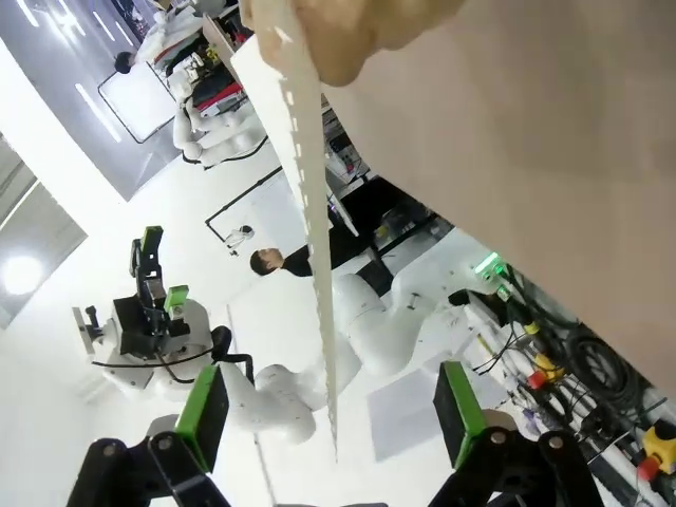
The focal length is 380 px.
The spot at (204, 267) is at a depth of 10.2 ft.
The spot at (518, 313) is at a depth of 2.3 ft.
Between the spot at (71, 459) and the spot at (517, 311), the one lying at greater depth is the spot at (71, 459).
